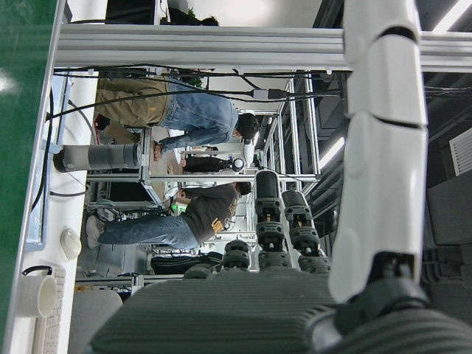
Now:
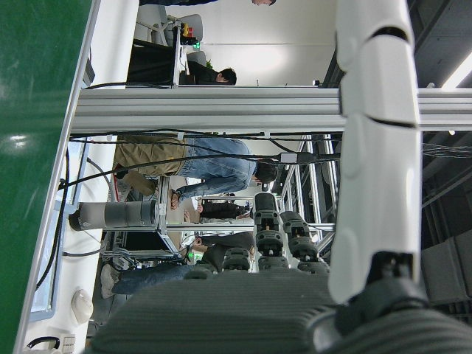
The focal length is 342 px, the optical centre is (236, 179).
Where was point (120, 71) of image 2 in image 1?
[98, 11]
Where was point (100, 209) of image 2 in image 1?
[84, 151]
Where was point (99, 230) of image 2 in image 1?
[84, 173]
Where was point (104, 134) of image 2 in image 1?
[85, 69]
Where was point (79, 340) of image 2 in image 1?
[69, 274]
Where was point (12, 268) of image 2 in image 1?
[16, 168]
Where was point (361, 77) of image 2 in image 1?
on the gripper
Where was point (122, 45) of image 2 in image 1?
out of view
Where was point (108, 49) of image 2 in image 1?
out of view
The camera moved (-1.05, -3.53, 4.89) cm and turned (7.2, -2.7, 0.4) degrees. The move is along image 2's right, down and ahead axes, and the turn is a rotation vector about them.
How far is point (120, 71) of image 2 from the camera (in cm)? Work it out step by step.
Match in image 1: (98, 11)
Lens distortion: small
Corrected for the turn = (98, 11) rotated by (-7.2, 2.7, -0.4) degrees = (122, 65)
Parallax in y = 65 − 71 = -6 px, too small to triangulate
Depth by eye ≈ 130.2 cm
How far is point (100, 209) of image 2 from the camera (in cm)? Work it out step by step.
Match in image 1: (84, 151)
Lens distortion: small
Corrected for the turn = (84, 151) rotated by (-7.2, 2.7, -0.4) degrees = (103, 195)
Parallax in y = 195 − 209 = -14 px
Pixels from centre = 195 − 179 = 16 px
Depth = (focal length × move down − pixels from centre × move ahead) / parallax = (342 × (-3.53) − 16 × 4.89) / (-14) = (-1207.26 − 78.24) / (-14) = -1285.5 / (-14) = 91.8 cm
